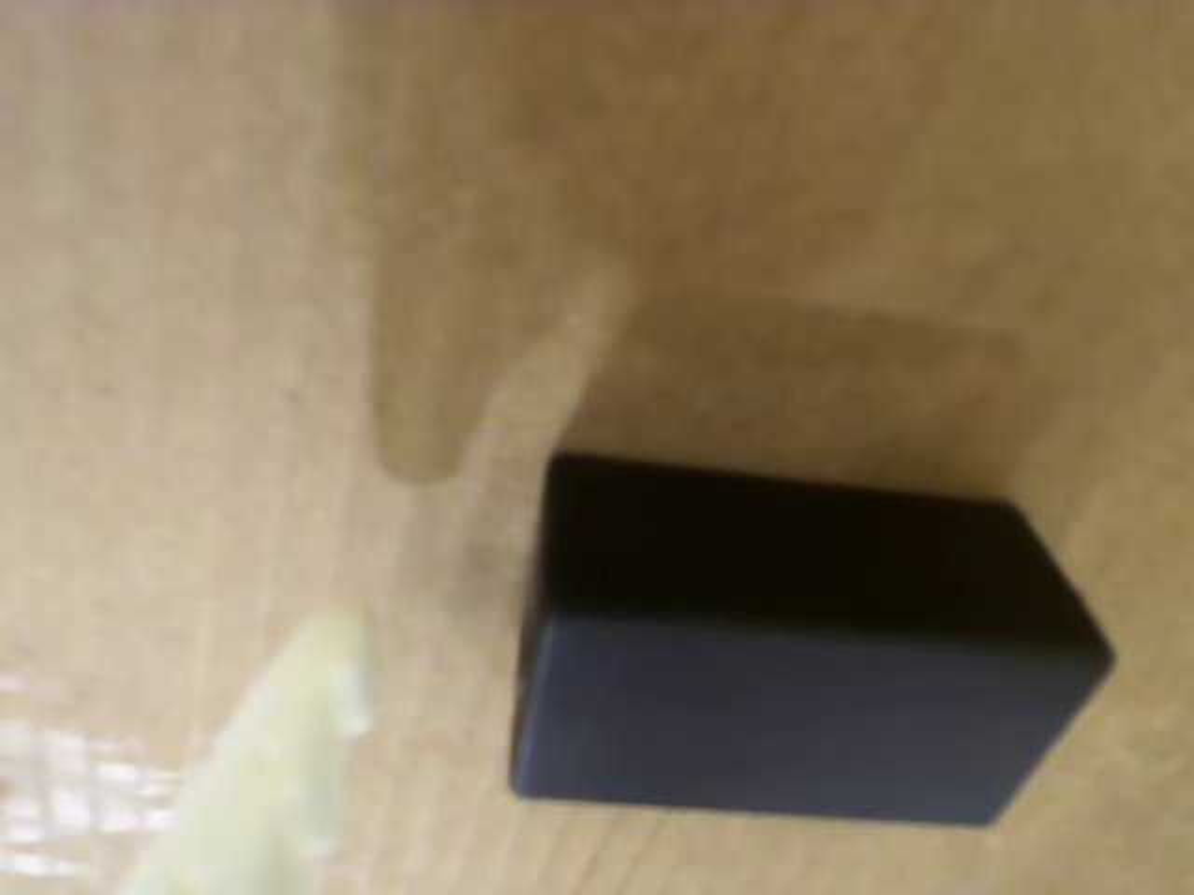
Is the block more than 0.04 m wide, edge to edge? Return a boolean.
false
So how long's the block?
about 0.036 m
